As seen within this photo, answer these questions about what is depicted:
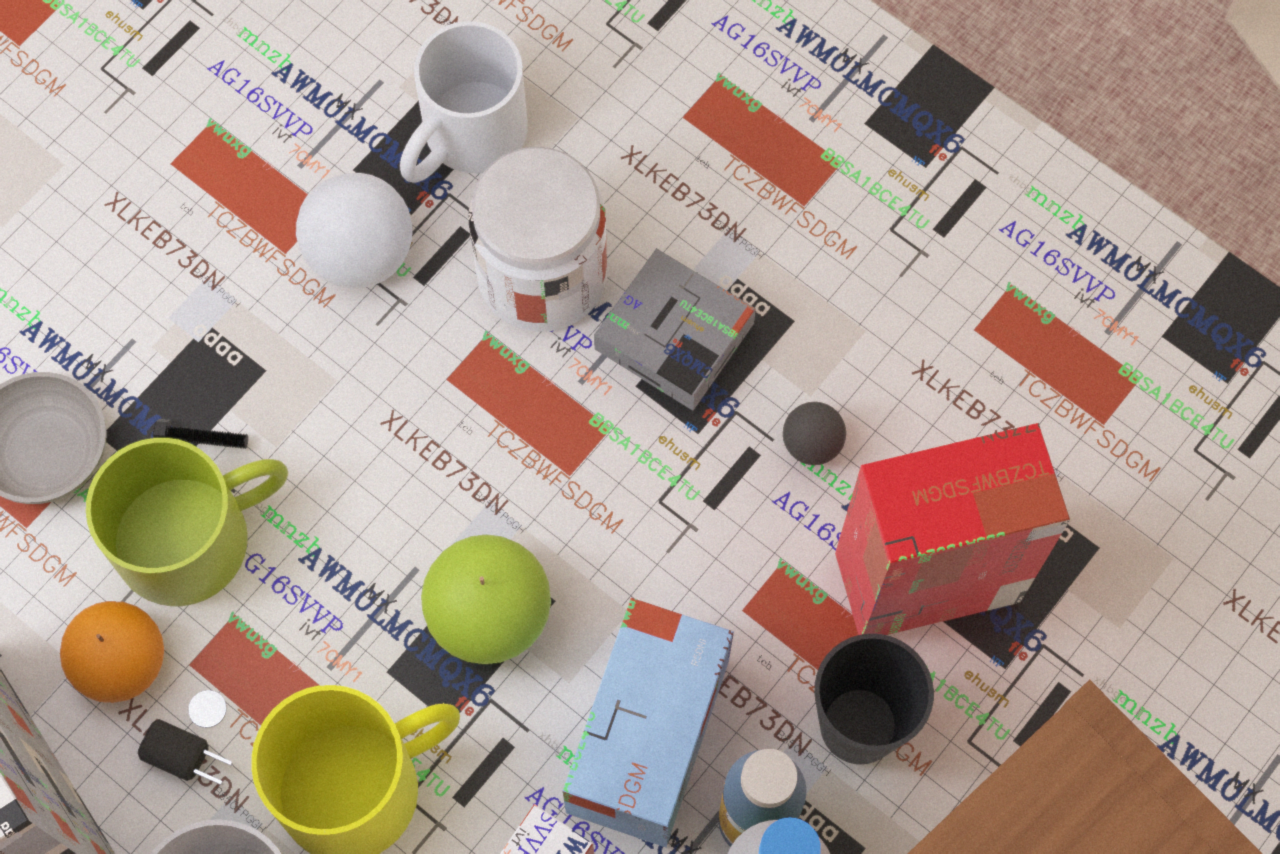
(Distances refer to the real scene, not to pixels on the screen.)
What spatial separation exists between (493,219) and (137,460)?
0.854ft

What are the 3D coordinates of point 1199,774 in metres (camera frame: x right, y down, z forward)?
(0.337, 0.209, 1.395)

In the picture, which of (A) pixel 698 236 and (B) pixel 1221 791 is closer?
(B) pixel 1221 791

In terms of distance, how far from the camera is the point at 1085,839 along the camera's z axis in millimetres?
797

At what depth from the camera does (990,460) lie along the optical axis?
4.188 feet

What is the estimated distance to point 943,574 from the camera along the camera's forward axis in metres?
1.31

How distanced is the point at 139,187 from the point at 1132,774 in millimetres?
919

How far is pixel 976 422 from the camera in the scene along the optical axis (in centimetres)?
147.0

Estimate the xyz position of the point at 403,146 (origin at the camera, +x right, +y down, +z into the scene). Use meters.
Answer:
(-0.157, -0.186, 1.533)

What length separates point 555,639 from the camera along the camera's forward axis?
1.42 metres

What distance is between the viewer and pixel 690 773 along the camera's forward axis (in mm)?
1382

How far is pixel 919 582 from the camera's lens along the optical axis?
4.316 ft

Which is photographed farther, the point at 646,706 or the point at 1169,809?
the point at 646,706

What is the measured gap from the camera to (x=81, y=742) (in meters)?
1.40

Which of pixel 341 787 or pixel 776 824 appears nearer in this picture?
pixel 776 824

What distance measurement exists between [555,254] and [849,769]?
35.7cm

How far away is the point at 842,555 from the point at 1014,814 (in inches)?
24.23
